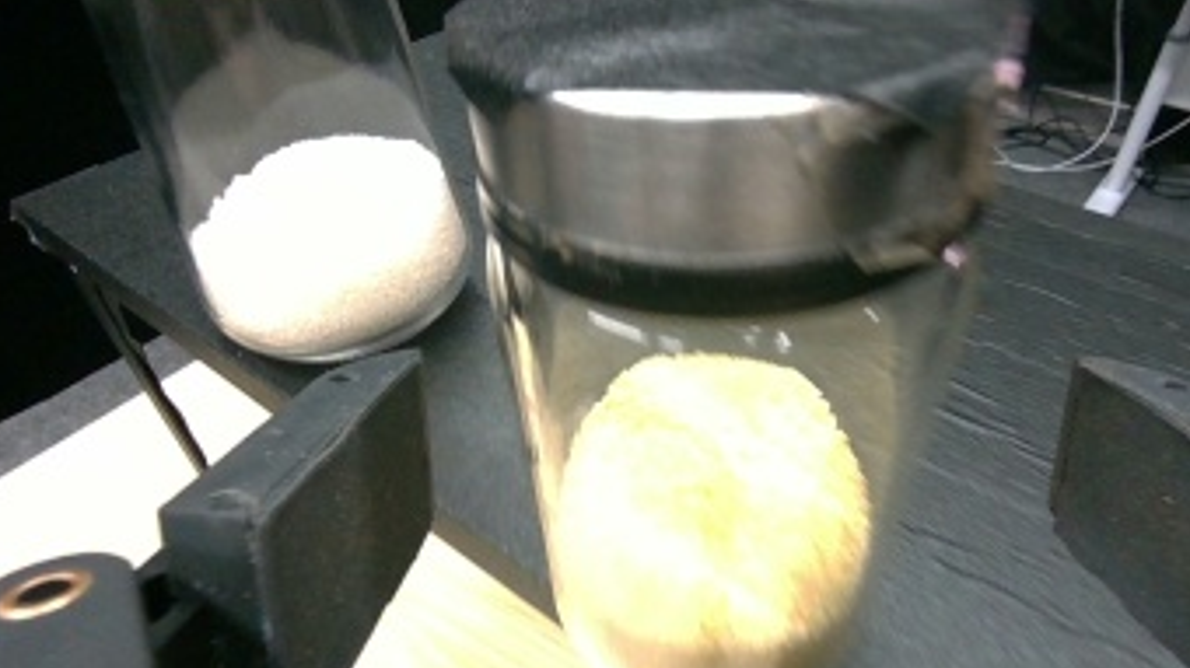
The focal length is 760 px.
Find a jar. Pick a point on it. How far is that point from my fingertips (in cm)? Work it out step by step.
Where the fingertips would meet: pixel (730, 382), depth ≈ 11.2 cm
Jar: pixel (243, 8), depth ≈ 13.6 cm
Forward = object depth - fingertip depth = 13.6 - 11.2 = 2.4 cm
Right of the fingertips ≈ -8.6 cm
Down from the fingertips ≈ -6.6 cm
Straight-line distance = sqrt(forward^2 + right^2 + down^2) = sqrt(2.4^2 + (-8.6)^2 + (-6.6)^2) = 11.1 cm
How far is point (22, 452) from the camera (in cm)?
118.0
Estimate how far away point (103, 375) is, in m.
1.289
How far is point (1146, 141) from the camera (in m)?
1.720
